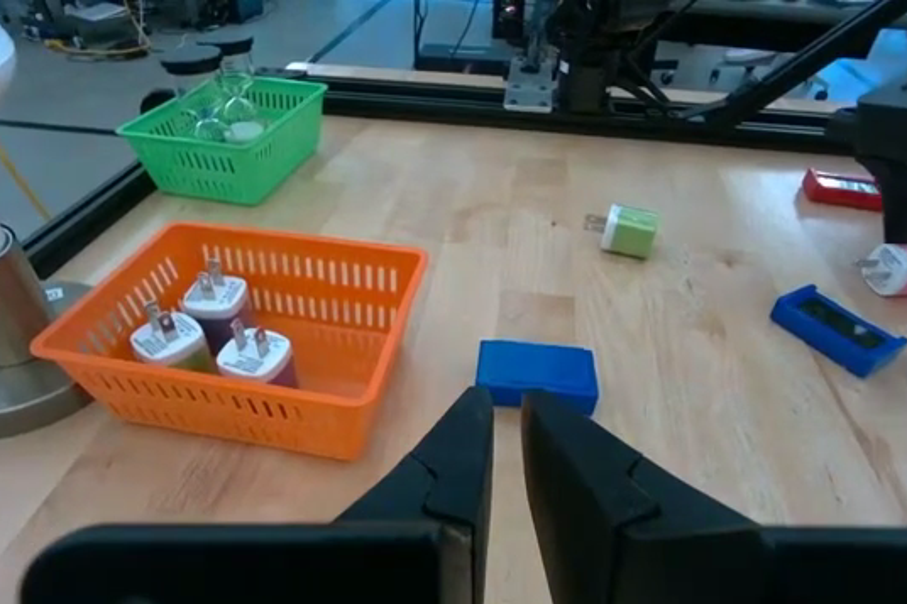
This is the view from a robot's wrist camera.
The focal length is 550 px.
Input: Tell me the distance from the viewpoint to the blue block near x=522, y=366.
Output: 284mm
Input: Distance from the jaw tips to the orange tray near x=334, y=286 along the approach axis?
Output: 198mm
Input: From the jaws, how far left or right is the blue block near x=522, y=366?
Output: 25mm right
Input: how far left-right is the orange tray near x=334, y=286 relative to the hand
Output: 78mm left
